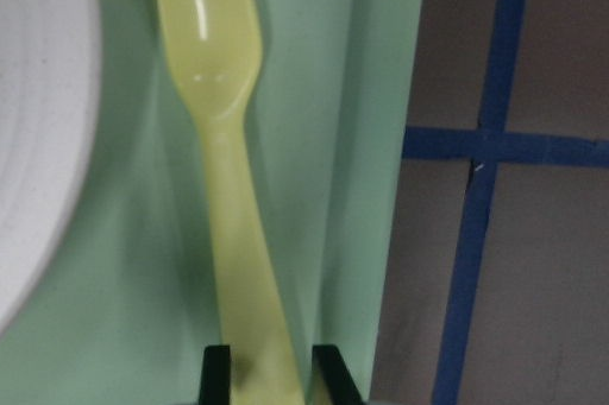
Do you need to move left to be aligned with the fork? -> yes
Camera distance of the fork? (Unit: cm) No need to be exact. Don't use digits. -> fifteen centimetres
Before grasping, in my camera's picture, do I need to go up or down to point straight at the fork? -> up
